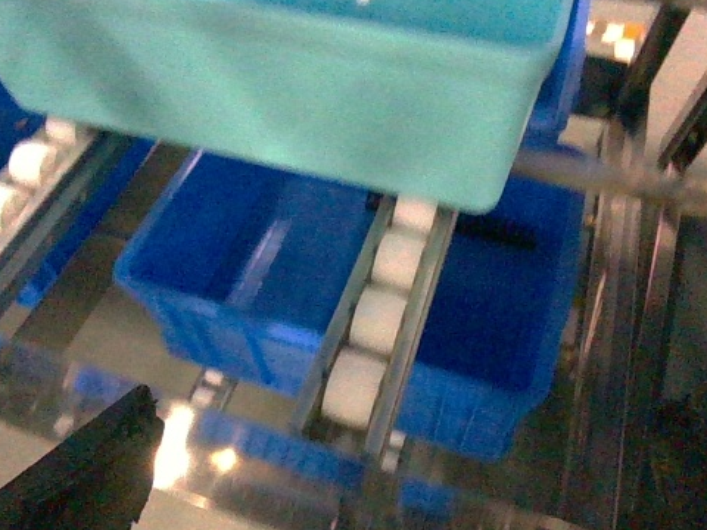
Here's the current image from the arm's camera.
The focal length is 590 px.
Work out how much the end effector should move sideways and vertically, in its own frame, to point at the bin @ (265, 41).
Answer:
Go 4.9 cm left and 2.9 cm up.
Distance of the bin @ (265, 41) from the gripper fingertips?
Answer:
It measures 20.5 cm.
